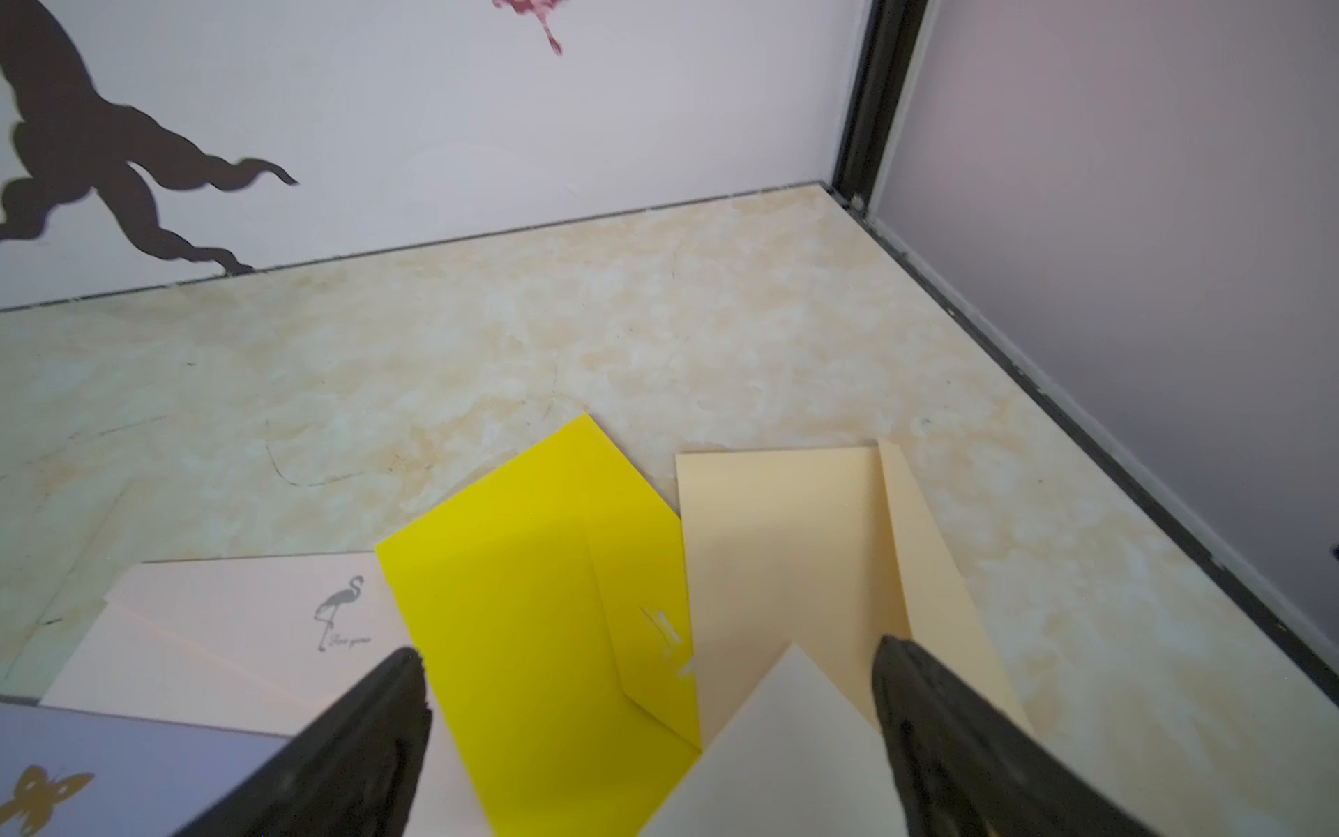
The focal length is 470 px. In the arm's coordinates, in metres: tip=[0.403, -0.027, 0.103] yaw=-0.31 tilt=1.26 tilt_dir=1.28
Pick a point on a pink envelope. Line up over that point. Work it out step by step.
Pink envelope: pixel (234, 643)
Going straight down, the gripper lands at: (672, 764)
Error right in the picture ≈ -0.177 m
Error up in the picture ≈ 0.039 m
Picture right, in the arm's axes = (cos(yaw), sin(yaw)) = (cos(-0.31), sin(-0.31)) = (0.952, -0.305)
Picture up, in the arm's axes = (-sin(yaw), cos(yaw)) = (0.305, 0.952)
Move = error right · picture right + error up · picture up = -0.177 · (0.952, -0.305) + 0.039 · (0.305, 0.952) = (-0.157, 0.091) m
Target = tip + move = (0.403, -0.027) + (-0.157, 0.091) = (0.246, 0.064) m
Distance to move = √((-0.157)² + 0.091²) = 0.181 m
Lined up to begin with (within 0.02 m)? 0.181 ≥ 0.02, so no
